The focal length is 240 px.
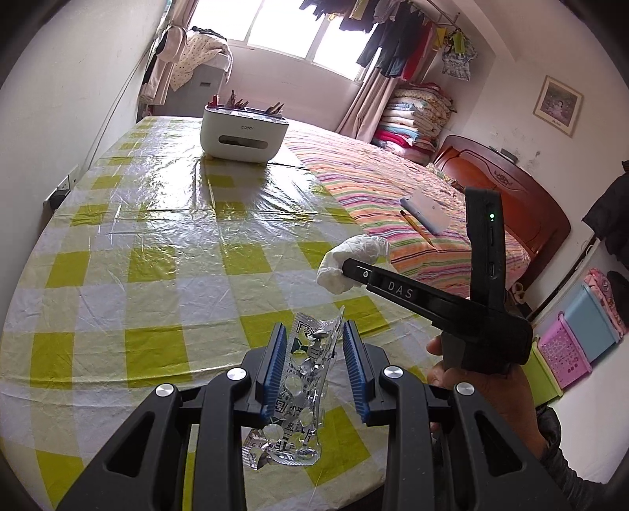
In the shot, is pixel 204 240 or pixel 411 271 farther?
pixel 411 271

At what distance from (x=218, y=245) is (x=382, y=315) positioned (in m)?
0.224

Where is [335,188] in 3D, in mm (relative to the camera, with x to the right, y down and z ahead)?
(54, -207, 610)

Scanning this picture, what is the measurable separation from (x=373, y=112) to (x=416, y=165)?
104.8 centimetres

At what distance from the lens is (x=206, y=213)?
0.325 m

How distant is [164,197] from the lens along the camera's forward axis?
0.316 m

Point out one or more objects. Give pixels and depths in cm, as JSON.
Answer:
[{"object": "crumpled silver blister pack", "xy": [304, 377], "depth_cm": 10.7}, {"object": "white desk organiser", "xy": [241, 131], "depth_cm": 44.3}, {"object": "tissue", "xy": [354, 251], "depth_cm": 23.5}, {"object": "checked tablecloth", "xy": [157, 236], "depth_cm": 25.4}]

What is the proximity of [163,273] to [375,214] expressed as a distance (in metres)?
0.462

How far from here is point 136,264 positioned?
0.212 m

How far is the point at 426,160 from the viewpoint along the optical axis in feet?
7.995

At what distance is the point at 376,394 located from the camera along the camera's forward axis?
0.069 meters

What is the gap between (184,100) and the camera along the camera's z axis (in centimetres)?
139.5

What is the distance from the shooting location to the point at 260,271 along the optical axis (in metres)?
0.276

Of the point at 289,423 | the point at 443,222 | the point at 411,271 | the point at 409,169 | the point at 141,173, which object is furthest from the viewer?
the point at 409,169

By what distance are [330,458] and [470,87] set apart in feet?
10.901

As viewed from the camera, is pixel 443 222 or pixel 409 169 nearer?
pixel 443 222

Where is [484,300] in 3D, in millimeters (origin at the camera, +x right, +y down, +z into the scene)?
(103, 20, 120)

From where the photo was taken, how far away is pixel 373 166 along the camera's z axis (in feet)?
3.197
